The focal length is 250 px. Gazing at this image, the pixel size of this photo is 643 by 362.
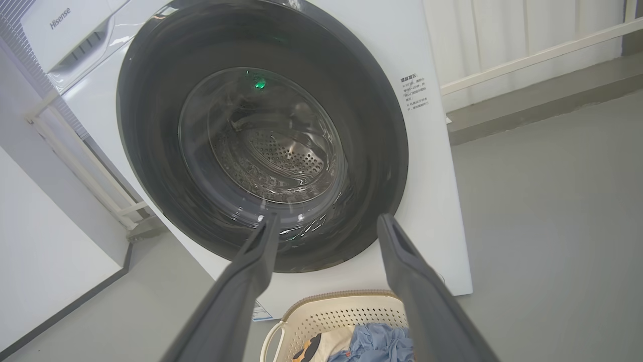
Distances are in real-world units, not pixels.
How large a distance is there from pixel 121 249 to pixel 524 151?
227.9cm

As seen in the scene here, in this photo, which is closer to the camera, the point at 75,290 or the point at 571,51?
the point at 571,51

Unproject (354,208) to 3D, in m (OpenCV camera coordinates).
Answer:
(0.063, 0.019, 0.436)

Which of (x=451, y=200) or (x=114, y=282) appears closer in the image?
(x=451, y=200)

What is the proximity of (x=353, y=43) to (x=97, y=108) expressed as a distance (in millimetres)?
455

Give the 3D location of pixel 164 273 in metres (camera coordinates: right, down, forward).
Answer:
(-0.811, 0.400, 1.294)

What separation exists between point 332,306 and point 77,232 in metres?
1.604

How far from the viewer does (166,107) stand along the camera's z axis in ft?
1.314

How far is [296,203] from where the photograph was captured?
52.5cm

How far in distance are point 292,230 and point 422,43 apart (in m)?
0.378

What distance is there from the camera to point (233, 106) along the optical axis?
1.383ft

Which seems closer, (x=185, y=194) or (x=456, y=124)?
(x=185, y=194)

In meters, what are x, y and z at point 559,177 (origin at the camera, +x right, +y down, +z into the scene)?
(0.737, -0.060, 0.730)

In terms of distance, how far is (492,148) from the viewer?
1.006 m

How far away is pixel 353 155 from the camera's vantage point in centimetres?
39.0

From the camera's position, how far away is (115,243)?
1.624 m

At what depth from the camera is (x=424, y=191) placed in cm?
41.9

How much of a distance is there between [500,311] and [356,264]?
0.318 m

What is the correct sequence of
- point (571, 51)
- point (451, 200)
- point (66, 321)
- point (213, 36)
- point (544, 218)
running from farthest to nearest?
point (66, 321) → point (571, 51) → point (544, 218) → point (451, 200) → point (213, 36)

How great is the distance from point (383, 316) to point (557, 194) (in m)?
0.624

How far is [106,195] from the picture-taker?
5.781 feet

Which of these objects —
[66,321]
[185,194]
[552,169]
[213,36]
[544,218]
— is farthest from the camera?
[66,321]

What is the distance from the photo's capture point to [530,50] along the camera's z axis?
3.302 feet
